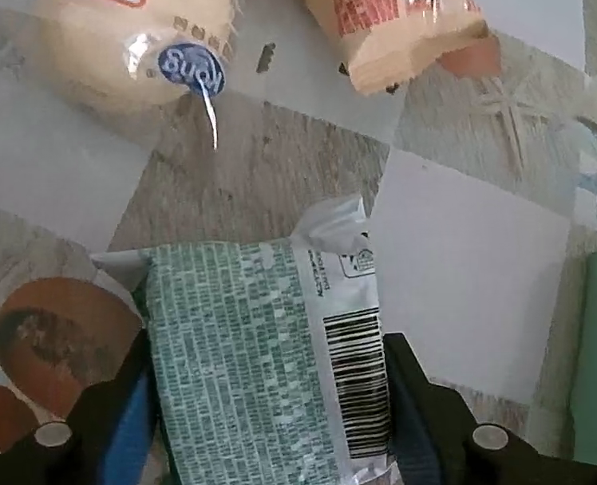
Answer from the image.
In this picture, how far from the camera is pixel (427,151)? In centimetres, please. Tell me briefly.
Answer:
Estimated at 14.6 cm.
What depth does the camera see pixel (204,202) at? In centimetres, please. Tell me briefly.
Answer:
Looks like 13.7 cm.
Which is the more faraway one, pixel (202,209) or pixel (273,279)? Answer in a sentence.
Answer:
Pixel (202,209), it's more distant.
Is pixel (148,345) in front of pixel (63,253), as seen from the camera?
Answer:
Yep.
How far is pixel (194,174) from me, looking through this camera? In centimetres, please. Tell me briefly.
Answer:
13.8 cm from the camera.
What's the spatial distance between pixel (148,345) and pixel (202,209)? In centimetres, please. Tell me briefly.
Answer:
Somewhere around 4.6 cm.
